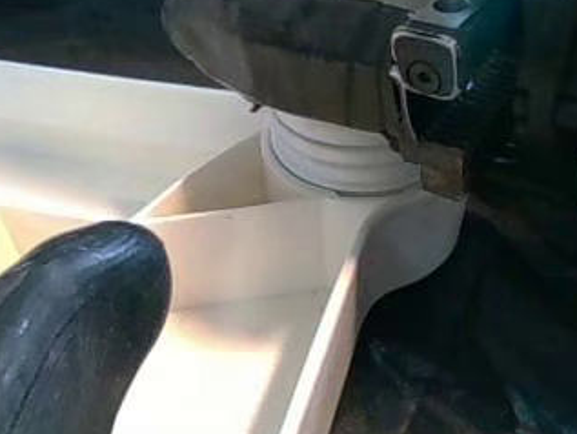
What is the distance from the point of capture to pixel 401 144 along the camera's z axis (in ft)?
0.446

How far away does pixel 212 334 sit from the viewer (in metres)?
0.185

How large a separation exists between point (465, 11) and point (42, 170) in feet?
0.514

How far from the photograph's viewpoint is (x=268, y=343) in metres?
0.182

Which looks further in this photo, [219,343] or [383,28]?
[219,343]

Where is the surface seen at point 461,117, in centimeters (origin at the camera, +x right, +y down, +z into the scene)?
(3.0, -1.7, 12.7)

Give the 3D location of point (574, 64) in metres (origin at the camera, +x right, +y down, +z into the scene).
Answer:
(0.047, -0.025, 0.120)

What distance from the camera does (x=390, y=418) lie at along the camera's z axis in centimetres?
16.7

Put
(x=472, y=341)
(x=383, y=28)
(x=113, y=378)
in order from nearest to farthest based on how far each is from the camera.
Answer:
(x=113, y=378) → (x=383, y=28) → (x=472, y=341)

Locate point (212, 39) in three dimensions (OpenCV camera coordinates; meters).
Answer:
(-0.015, -0.036, 0.152)

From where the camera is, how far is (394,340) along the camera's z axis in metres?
0.183

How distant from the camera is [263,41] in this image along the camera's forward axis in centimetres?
14.3

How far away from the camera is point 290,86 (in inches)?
5.77

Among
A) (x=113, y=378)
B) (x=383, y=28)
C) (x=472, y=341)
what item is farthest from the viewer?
(x=472, y=341)

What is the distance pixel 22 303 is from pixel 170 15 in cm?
10.1

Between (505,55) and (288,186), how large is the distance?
0.071 meters

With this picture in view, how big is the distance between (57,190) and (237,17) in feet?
0.342

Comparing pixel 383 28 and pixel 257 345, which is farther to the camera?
pixel 257 345

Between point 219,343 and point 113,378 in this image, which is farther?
point 219,343

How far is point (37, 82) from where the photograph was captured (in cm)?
22.6

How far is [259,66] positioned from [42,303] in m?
0.087

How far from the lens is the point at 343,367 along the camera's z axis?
16.7 centimetres

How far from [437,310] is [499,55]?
82 millimetres
